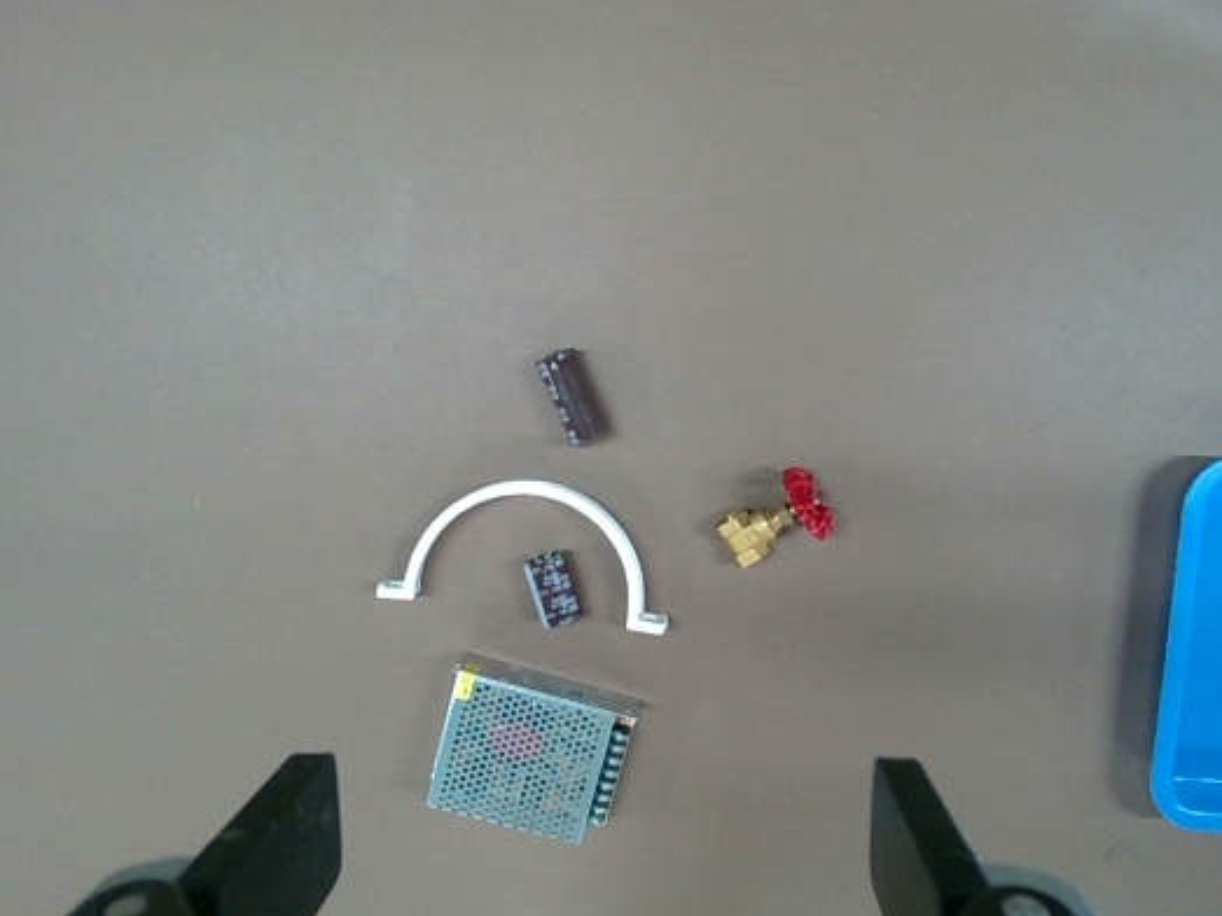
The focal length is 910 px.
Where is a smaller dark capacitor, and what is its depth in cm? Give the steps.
Pixel: (554, 587)
Opposite edges: (544, 552), (563, 624)
Span in pixels = √((563 - 544)² + (624 - 552)²) = 74 px
True span ≈ 5.1 cm
Distance = focal length × true span / span in pixels = 910 × 5.1 / 74 = 62.7 cm
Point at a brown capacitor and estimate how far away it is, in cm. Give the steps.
Pixel: (573, 396)
Opposite edges: (554, 351), (594, 443)
Span in pixels = √((594 - 554)² + (443 - 351)²) = 100 px
True span ≈ 6.7 cm
Distance = focal length × true span / span in pixels = 910 × 6.7 / 100 = 61.0 cm
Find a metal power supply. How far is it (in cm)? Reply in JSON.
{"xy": [531, 748], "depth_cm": 61.8}
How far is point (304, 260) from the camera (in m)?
0.616
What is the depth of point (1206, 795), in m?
0.641
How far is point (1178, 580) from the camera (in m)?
0.610
